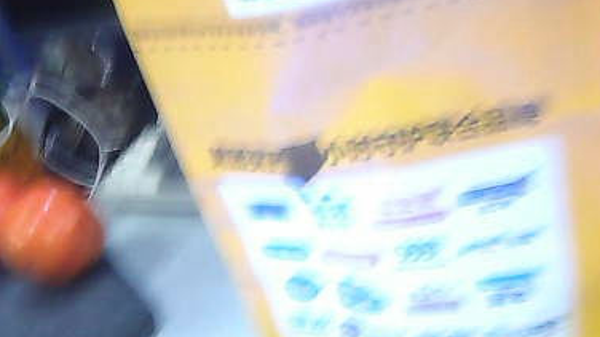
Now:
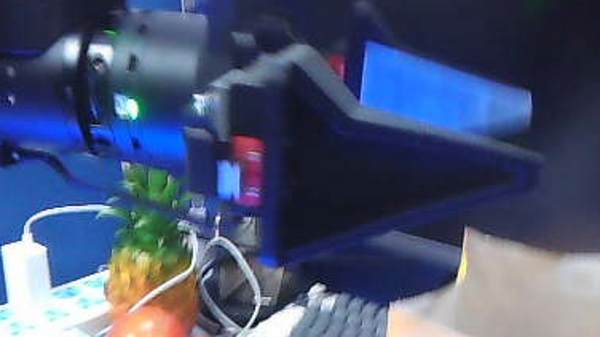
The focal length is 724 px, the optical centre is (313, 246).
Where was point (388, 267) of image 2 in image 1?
hidden
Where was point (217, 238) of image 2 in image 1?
[34, 93]
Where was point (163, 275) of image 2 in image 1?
out of view
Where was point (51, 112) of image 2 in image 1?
moved
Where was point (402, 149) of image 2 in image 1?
moved
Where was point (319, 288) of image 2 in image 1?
hidden
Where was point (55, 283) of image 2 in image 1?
out of view
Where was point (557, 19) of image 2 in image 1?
out of view
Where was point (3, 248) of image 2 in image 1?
out of view
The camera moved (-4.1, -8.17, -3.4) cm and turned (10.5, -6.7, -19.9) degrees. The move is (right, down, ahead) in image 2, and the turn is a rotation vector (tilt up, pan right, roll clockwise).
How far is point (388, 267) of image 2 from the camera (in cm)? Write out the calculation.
Same point in image 1: hidden, so can't triangulate
Depth by eye ≈ 81.8 cm
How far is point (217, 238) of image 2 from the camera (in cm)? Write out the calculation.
Same point in image 1: (34, 93)
Lens distortion: small
Corrected for the turn = (34, 93) rotated by (-10.5, 6.7, 19.9) degrees = (174, 162)
Disparity in y = 162 − 238 = -76 px
Pixels from centre = 162 − 246 = -84 px
Depth = (focal length × move down − pixels from centre × move ahead) ÷ disparity = (724 × (-8.17) − (-84) × (-3.4)) ÷ (-76) = (-5915.08 − 285.6) ÷ (-76) = -6200.68 ÷ (-76) = 81.6 cm
